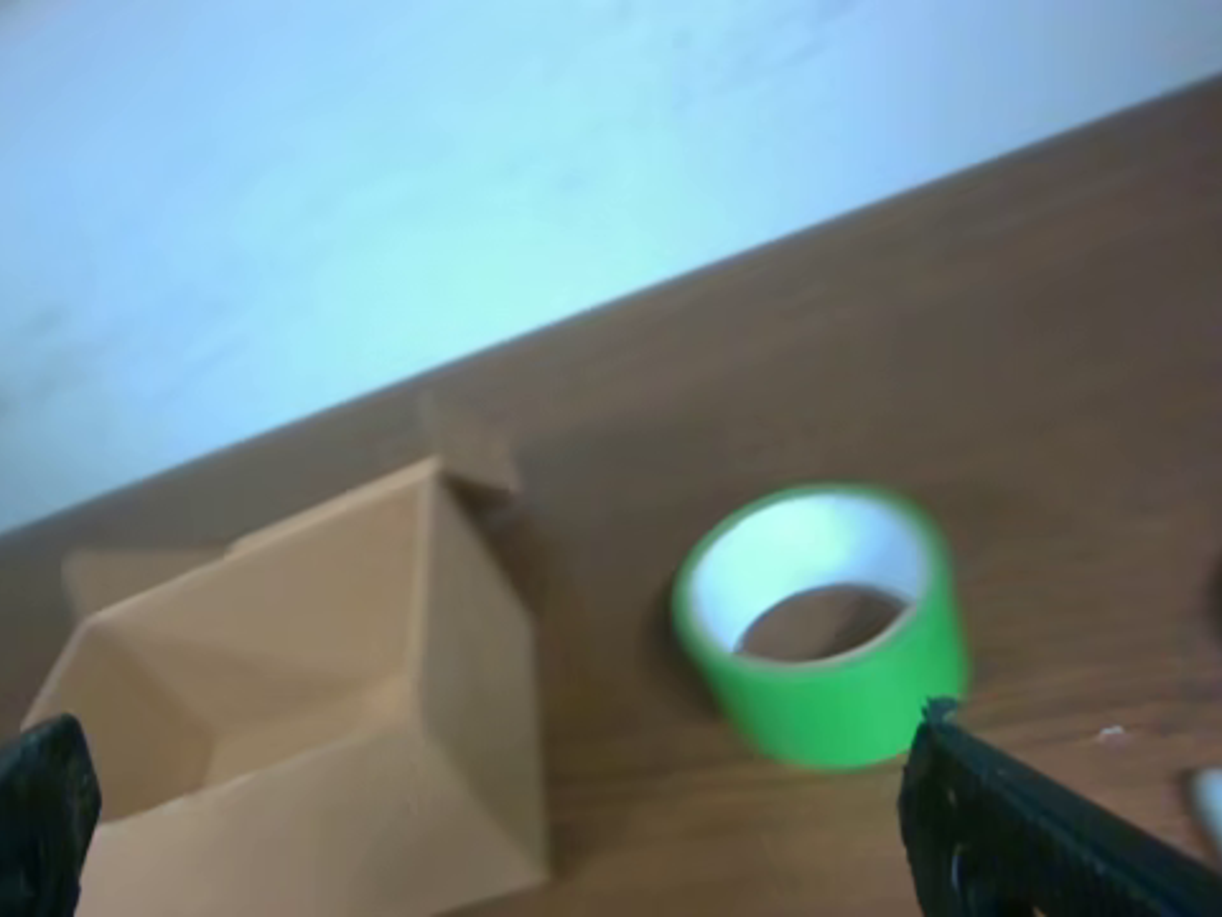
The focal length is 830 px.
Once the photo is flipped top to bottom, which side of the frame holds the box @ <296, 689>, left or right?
left
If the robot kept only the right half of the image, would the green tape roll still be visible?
yes
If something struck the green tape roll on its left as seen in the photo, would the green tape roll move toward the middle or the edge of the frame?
the edge
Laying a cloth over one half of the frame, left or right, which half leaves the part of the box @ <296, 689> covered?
left
